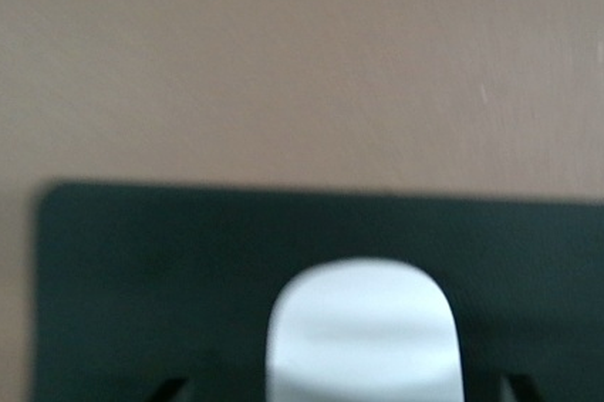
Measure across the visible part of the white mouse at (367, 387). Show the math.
Real size ≈ 6.4 cm
Edges: (266, 387), (462, 387)
Size in the image = 462 - 266 = 196 px
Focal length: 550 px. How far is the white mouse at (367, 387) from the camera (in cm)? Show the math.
Depth = focal length · real size / size in the image = 550 · 6.4 / 196 = 18.0 cm
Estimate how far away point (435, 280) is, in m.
0.182
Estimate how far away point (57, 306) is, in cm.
18.5
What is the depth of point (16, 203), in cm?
18.3
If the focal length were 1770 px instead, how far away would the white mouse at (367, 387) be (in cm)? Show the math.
Depth = focal length · real size / size in the image = 1770 · 6.4 / 196 = 57.8 cm
